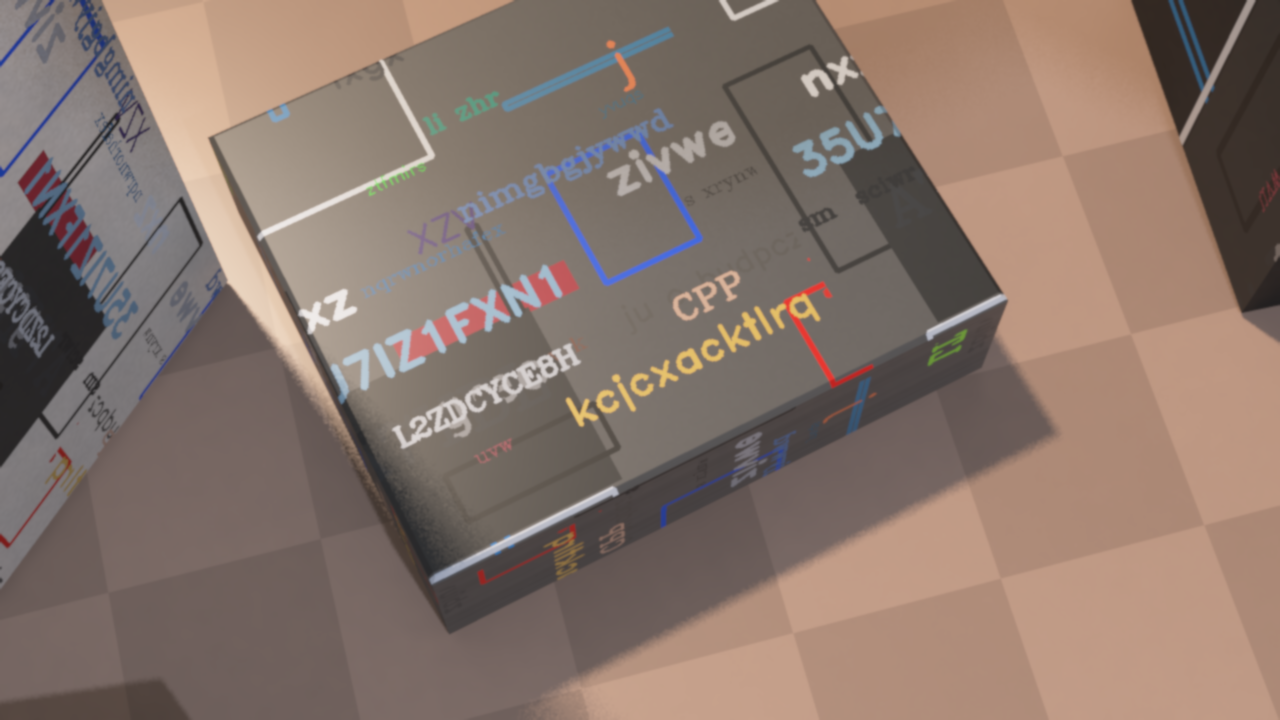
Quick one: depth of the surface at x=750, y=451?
282 mm
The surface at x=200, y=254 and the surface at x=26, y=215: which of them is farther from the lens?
The surface at x=200, y=254
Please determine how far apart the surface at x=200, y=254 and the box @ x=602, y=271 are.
58 mm
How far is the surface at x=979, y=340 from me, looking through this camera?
289 mm
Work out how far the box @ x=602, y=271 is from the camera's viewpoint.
280 mm
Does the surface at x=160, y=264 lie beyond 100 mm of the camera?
Yes
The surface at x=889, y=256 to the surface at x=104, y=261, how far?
102 mm
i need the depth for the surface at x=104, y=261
268 mm
